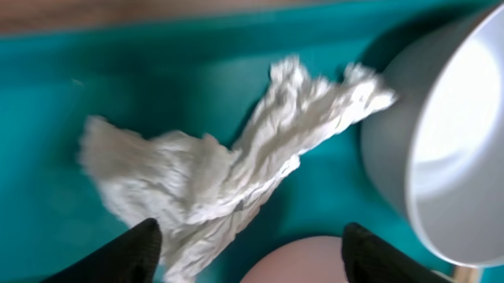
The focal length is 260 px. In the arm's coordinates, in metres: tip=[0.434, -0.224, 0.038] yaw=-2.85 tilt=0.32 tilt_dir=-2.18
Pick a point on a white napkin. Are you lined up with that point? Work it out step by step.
White napkin: at (172, 178)
Going straight down, the gripper lands at: (237, 202)
Offset right in the picture ≈ -0.029 m
Offset up in the picture ≈ 0.011 m
Picture right, in the arm's axes = (cos(yaw), sin(yaw)) = (cos(-2.85), sin(-2.85)) = (-0.958, -0.287)
Picture up, in the arm's axes = (-sin(yaw), cos(yaw)) = (0.287, -0.958)
Move = offset right × picture right + offset up × picture up = -0.029 × (-0.958, -0.287) + 0.011 × (0.287, -0.958) = (0.031, -0.002) m
Goal = tip + move = (0.434, -0.224) + (0.031, -0.002) = (0.465, -0.226) m
Length of the move = √(0.031² + (-0.002)²) = 0.031 m
Lined up (within 0.02 m)? 0.031 ≥ 0.02, so no
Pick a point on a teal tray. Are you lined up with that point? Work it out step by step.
Teal tray: at (168, 75)
Going straight down, the gripper lands at: (237, 202)
Offset right in the picture ≈ -0.028 m
Offset up in the picture ≈ 0.056 m
Picture right, in the arm's axes = (cos(yaw), sin(yaw)) = (cos(-2.85), sin(-2.85)) = (-0.958, -0.287)
Picture up, in the arm's axes = (-sin(yaw), cos(yaw)) = (0.287, -0.958)
Move = offset right × picture right + offset up × picture up = -0.028 × (-0.958, -0.287) + 0.056 × (0.287, -0.958) = (0.043, -0.046) m
Goal = tip + move = (0.434, -0.224) + (0.043, -0.046) = (0.477, -0.270) m
Length of the move = √(0.043² + (-0.046)²) = 0.063 m
Lined up (within 0.02 m)? 0.063 ≥ 0.02, so no
